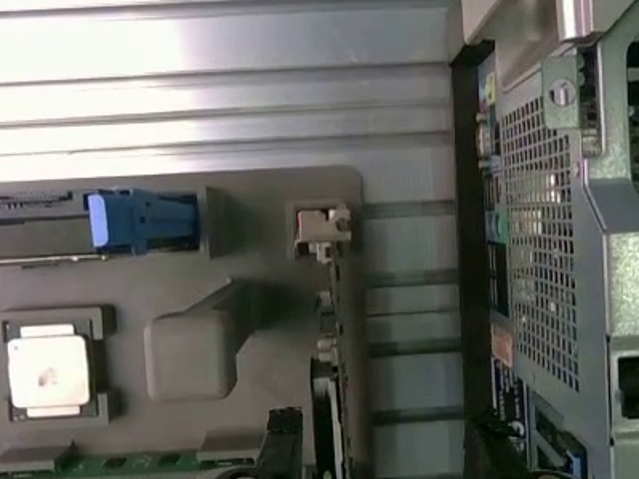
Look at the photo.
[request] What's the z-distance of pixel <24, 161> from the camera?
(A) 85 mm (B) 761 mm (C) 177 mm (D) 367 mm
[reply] D
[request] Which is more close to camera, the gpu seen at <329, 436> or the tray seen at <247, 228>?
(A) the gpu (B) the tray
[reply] A
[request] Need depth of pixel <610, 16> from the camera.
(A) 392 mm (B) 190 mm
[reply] B
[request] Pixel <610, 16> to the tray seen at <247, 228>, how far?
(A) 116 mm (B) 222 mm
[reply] B
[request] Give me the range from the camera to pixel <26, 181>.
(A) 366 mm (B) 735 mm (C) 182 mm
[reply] A
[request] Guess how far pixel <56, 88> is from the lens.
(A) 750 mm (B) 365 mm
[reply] B
